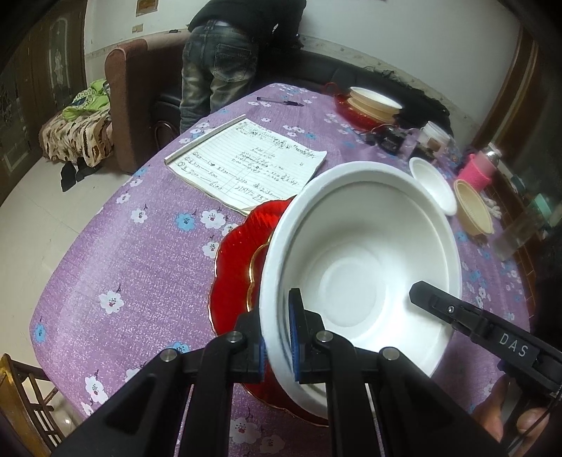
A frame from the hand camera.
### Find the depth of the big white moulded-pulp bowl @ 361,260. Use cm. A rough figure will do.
16 centimeters

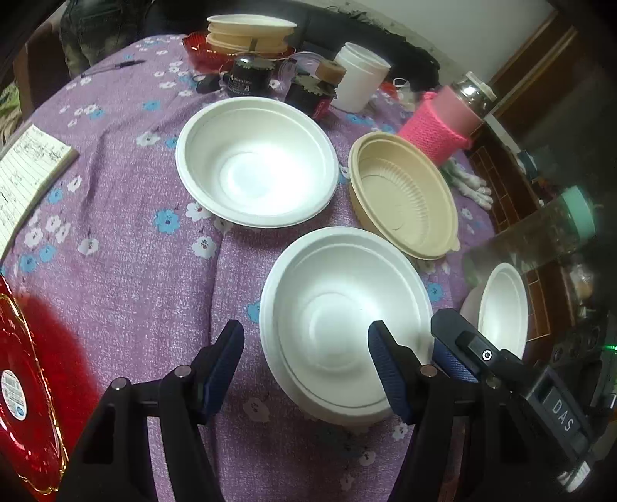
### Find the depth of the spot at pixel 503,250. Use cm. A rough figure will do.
23 centimeters

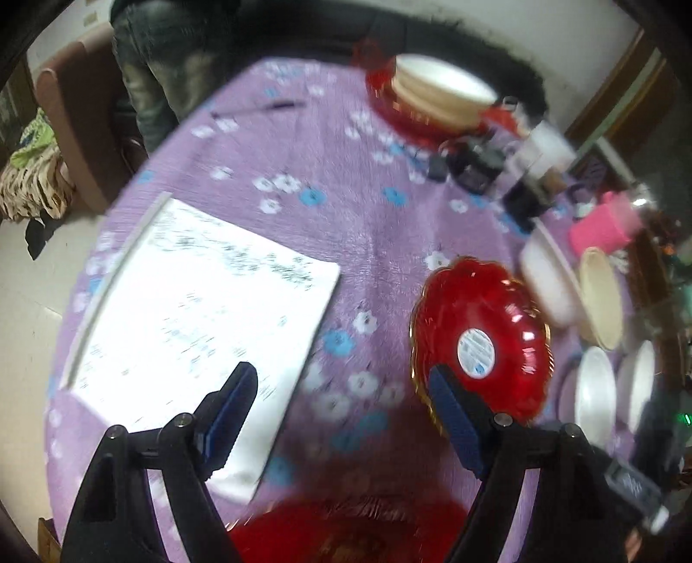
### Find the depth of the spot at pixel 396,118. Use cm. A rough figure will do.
29 centimeters

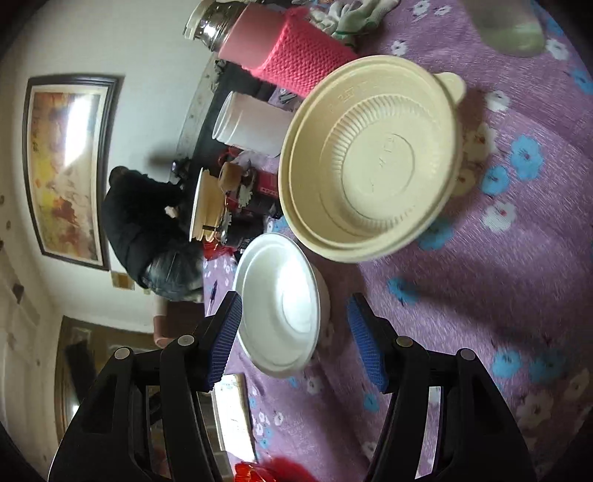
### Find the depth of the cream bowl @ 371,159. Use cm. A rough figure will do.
17 centimeters

